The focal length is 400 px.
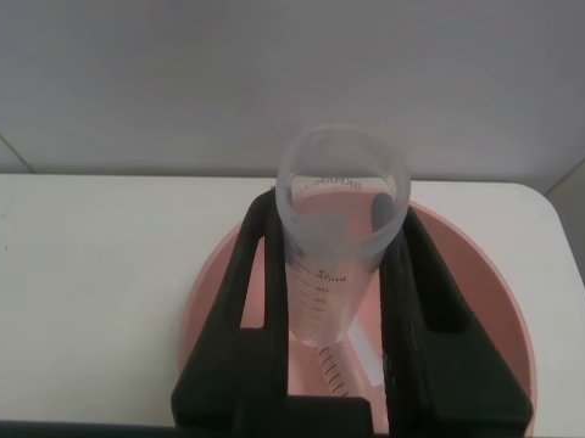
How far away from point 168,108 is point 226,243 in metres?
0.099

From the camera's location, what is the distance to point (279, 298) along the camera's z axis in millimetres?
88

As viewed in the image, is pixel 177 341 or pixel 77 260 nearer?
pixel 177 341

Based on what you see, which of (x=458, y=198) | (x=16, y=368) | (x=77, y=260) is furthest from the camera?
(x=458, y=198)

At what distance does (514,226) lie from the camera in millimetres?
281

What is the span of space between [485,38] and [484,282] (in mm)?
120

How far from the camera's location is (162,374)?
0.732 ft

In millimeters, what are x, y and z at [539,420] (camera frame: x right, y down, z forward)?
(140, 114, 219)

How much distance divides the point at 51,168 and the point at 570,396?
0.369 meters

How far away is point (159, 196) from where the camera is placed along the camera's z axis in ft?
0.919

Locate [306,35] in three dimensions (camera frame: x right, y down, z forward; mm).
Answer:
(7, -88, 191)

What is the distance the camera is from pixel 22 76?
0.212m

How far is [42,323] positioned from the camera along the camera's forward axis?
0.769 ft

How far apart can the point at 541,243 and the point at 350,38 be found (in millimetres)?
199

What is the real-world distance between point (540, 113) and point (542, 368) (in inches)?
6.09

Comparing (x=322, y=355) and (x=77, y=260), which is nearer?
(x=322, y=355)

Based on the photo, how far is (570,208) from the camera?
1.142ft

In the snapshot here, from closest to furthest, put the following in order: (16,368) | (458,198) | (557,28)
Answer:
(557,28), (16,368), (458,198)

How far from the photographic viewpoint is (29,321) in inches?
9.23

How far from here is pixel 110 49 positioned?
0.645 feet

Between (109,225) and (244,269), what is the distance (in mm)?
207

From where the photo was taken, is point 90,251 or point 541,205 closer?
point 90,251

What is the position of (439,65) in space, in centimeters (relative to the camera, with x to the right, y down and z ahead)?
(7.7, -8.1, 20.7)
